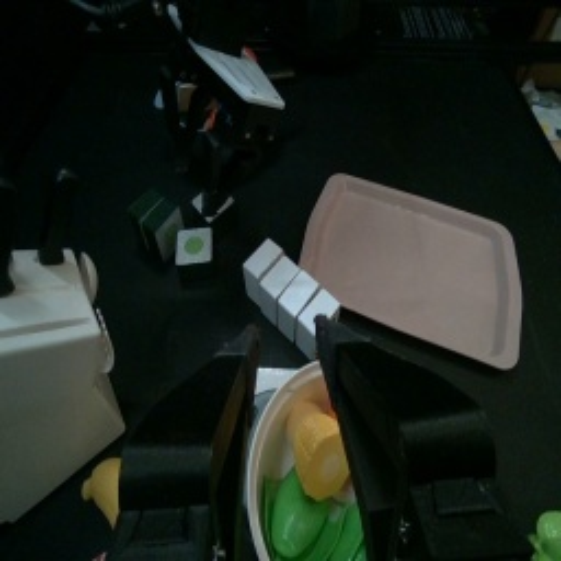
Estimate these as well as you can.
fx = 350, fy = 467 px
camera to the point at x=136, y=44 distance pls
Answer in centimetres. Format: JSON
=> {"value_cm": 58.7}
